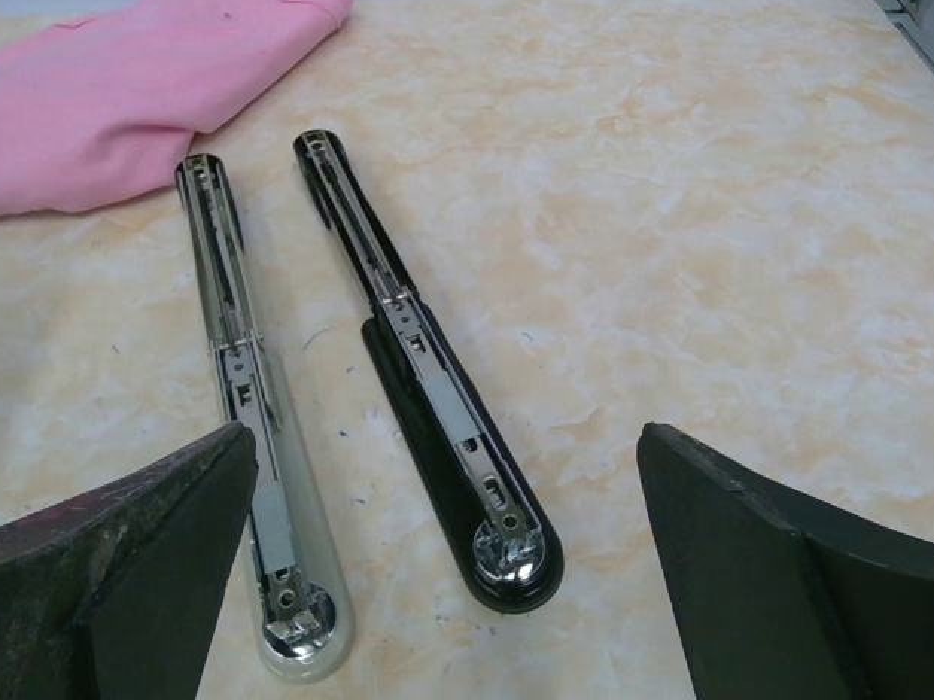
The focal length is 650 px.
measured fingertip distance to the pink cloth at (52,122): 14 in.
